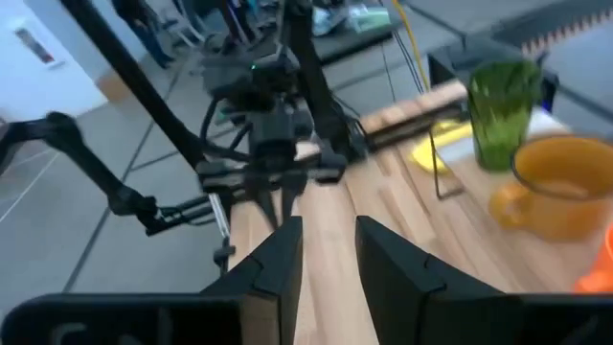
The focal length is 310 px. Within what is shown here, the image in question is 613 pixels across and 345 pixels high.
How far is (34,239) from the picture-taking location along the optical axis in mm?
2956

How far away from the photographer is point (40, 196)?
11.839 feet

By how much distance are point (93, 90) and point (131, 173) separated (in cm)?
234.9

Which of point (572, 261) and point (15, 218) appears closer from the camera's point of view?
point (572, 261)

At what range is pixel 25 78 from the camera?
428.2 cm

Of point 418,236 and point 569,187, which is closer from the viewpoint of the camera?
point 569,187

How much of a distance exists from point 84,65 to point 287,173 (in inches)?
212.55

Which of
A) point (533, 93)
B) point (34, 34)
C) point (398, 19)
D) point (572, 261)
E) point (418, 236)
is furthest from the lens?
point (34, 34)

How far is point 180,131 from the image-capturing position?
714 mm

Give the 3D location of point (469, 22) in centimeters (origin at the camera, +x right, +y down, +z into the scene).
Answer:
(153.9, -141.7, 286.3)

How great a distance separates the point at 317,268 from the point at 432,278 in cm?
62.3

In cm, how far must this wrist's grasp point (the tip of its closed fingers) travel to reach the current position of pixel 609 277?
33.3

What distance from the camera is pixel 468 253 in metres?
0.57

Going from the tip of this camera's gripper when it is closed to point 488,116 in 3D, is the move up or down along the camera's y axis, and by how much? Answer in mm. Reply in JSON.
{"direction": "up", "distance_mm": 103}

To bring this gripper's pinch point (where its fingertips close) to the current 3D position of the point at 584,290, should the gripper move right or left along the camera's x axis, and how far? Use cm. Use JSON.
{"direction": "right", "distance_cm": 25.4}

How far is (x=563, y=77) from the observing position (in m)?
2.20

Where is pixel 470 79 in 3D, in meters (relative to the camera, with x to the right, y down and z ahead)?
(0.245, -0.141, 0.454)

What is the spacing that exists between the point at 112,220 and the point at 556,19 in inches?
125.73

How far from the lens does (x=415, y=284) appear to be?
0.06 meters

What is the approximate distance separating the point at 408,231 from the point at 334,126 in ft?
1.01

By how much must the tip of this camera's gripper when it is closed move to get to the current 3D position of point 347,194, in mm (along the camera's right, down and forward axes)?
(99, 28, 678)

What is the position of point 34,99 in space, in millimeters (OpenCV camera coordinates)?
(-3868, -1094, 4427)

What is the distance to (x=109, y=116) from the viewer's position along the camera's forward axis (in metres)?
4.57

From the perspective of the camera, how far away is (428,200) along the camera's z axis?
0.69 m

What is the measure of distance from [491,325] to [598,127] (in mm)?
2478

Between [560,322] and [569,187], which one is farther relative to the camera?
[569,187]

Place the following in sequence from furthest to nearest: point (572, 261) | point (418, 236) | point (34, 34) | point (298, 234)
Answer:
point (34, 34), point (418, 236), point (572, 261), point (298, 234)
